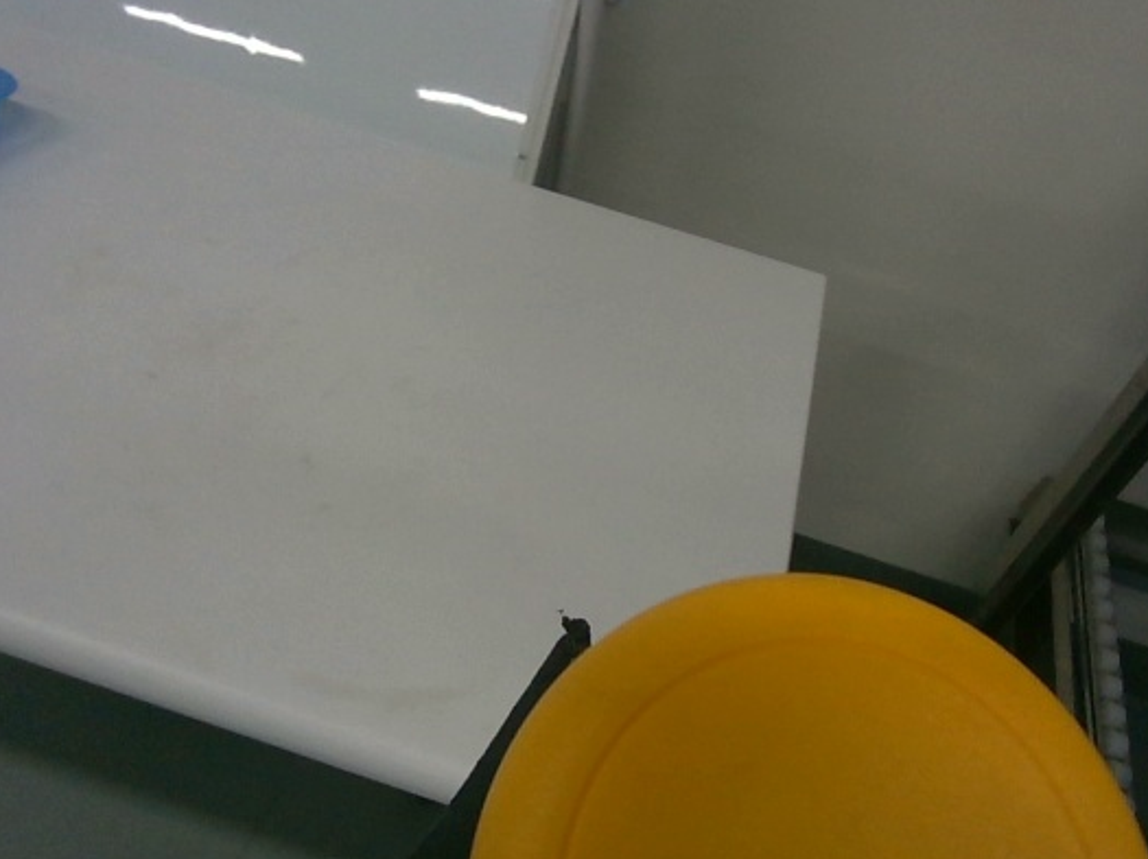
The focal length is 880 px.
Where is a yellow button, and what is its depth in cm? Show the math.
Location: (818, 787)
Endpoints: (499, 772), (1109, 772)
Size in pixels = 1109 - 499 = 610 px
True size ≈ 5.1 cm
Distance = focal length · true size / size in pixels = 880 · 5.1 / 610 = 7.4 cm
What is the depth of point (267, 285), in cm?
55.1
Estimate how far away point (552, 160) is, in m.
0.73
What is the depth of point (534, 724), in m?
0.08
